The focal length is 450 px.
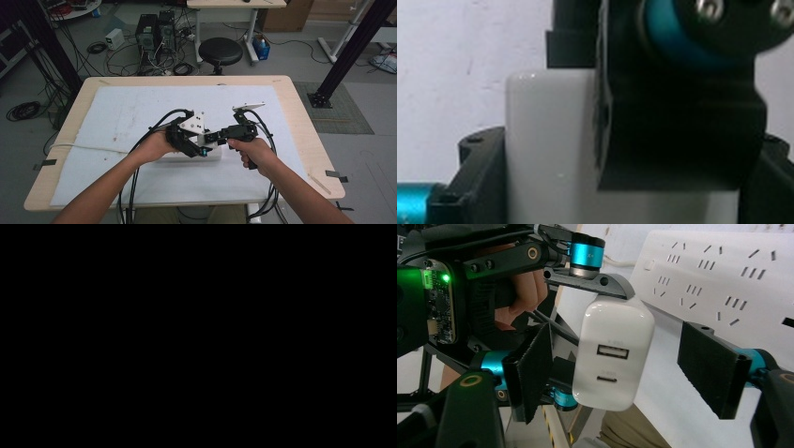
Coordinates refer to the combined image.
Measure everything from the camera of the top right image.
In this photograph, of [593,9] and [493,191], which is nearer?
[493,191]

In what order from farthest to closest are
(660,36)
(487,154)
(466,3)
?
(466,3)
(487,154)
(660,36)

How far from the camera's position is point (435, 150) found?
0.927ft

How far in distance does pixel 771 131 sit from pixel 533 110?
20.1cm

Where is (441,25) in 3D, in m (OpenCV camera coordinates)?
(-0.115, -0.064, 0.339)

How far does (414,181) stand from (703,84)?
243 mm

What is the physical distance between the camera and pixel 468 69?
1.029 feet

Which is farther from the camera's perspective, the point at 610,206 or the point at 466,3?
the point at 466,3

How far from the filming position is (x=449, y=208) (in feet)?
0.229

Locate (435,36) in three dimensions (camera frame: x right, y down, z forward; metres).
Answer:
(-0.118, -0.055, 0.335)

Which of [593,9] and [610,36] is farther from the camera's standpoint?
[593,9]

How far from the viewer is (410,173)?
0.277 m

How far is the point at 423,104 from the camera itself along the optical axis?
303mm

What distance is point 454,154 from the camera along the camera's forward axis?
0.279m

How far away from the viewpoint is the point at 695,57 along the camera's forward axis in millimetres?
66

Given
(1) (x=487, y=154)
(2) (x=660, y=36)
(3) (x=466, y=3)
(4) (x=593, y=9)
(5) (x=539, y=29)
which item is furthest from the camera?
(3) (x=466, y=3)

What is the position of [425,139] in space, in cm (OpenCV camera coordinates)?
(-11.1, 1.8, 28.8)

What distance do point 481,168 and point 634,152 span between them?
2.8 cm

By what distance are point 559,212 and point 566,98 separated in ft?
0.076

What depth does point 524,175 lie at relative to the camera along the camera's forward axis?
0.091 meters

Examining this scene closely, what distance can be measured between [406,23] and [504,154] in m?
0.292

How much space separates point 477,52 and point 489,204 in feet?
0.835

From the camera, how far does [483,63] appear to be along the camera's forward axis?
314mm
